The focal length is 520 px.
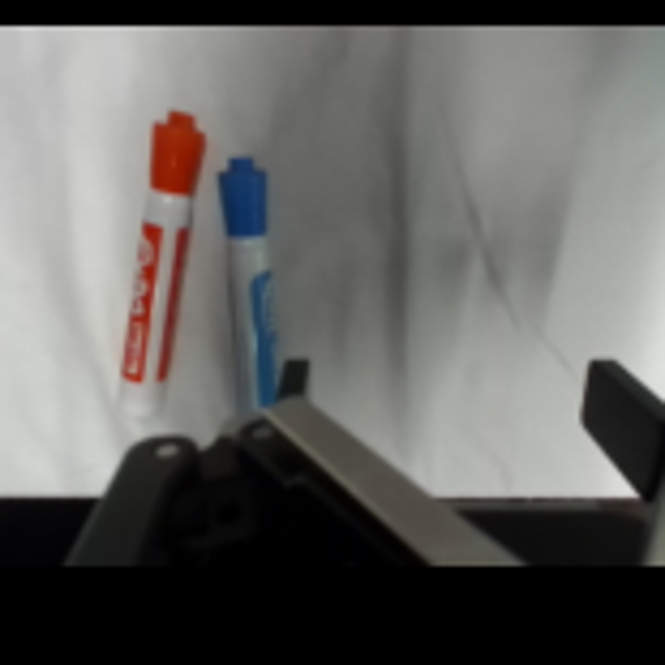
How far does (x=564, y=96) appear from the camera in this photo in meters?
0.203

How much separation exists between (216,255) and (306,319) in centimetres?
4.7

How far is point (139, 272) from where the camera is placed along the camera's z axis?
0.689 ft

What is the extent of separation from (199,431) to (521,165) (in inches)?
7.21

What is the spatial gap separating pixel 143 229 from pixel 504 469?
0.668 feet

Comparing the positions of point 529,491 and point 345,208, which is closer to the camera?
point 345,208

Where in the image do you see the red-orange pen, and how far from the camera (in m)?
(160, 250), 0.207 m

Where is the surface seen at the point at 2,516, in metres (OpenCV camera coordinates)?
(-0.150, 0.084, 0.245)

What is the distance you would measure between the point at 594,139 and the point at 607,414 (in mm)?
133

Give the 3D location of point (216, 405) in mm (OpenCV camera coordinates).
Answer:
(-52, 33, 238)

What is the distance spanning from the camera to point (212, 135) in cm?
19.6

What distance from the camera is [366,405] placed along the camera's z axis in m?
0.245

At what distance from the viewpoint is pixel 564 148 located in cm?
21.1

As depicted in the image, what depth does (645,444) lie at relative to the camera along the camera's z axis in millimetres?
118

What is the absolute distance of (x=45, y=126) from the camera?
189mm

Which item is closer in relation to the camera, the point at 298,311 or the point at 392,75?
the point at 392,75

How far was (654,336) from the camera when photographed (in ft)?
0.805

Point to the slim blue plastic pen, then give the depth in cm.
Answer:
(250, 285), 21.6 cm

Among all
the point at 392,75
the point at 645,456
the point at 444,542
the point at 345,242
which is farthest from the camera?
the point at 345,242
